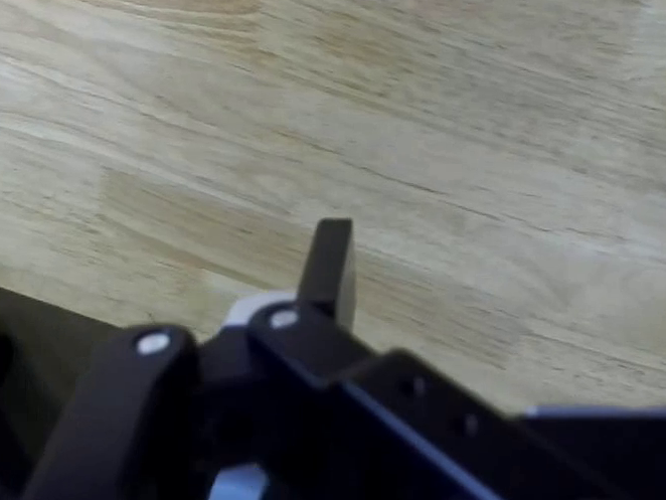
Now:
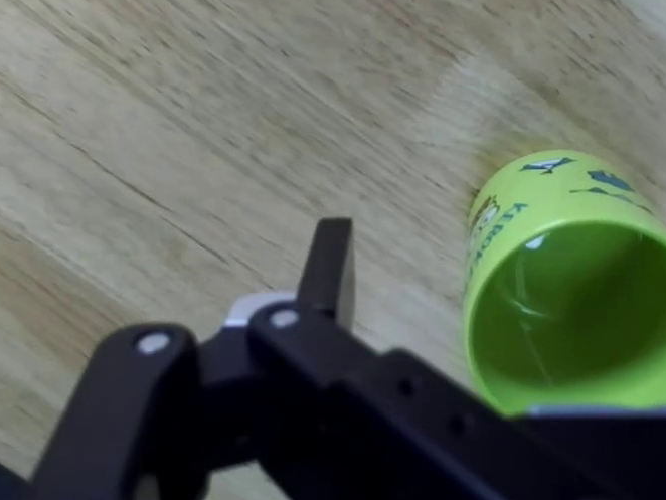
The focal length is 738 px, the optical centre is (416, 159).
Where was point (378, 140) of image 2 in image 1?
[596, 89]
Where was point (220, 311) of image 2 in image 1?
[507, 258]
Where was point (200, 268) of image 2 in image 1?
[482, 230]
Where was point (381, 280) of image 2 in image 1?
[629, 197]
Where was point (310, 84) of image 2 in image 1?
[527, 63]
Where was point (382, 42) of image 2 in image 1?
[577, 11]
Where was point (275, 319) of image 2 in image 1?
on the gripper
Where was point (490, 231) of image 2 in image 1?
out of view
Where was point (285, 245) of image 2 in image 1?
[543, 194]
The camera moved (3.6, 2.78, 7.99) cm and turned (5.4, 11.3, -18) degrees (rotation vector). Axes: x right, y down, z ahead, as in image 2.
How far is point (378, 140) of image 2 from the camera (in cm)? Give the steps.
In image 1: (596, 89)
Lens distortion: small
Corrected for the turn = (596, 89) rotated by (-5.4, -11.3, 18) degrees = (451, 194)
Disparity in x = 451 - 378 = 73 px
Pixels from centre = 451 - 416 = 35 px
Depth = (focal length * move right - pixels from centre * move ahead) / disparity = (738 * 3.6 - 35 * 7.99) / 73 = (2656.8 - 279.65) / 73 = 2377.15 / 73 = 32.6 cm
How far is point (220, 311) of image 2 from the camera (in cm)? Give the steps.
In image 1: (507, 258)
Lens distortion: small
Corrected for the turn = (507, 258) rotated by (-5.4, -11.3, 18) degrees = (317, 330)
Disparity in x = 317 - 220 = 97 px
Pixels from centre = 317 - 416 = -99 px
Depth = (focal length * move right - pixels from centre * move ahead) / disparity = (738 * 3.6 - (-99) * 7.99) / 97 = (2656.8 - (-791.01)) / 97 = 3447.81 / 97 = 35.5 cm
